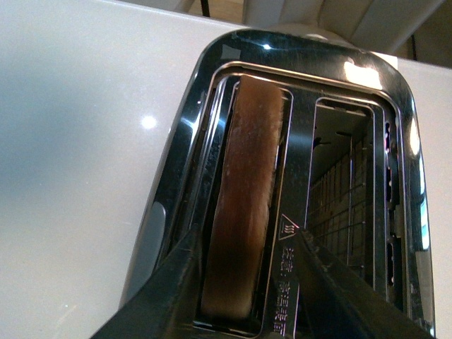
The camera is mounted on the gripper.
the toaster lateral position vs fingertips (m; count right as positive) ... 0.067
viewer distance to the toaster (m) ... 0.150
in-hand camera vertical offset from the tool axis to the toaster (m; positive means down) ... 0.045
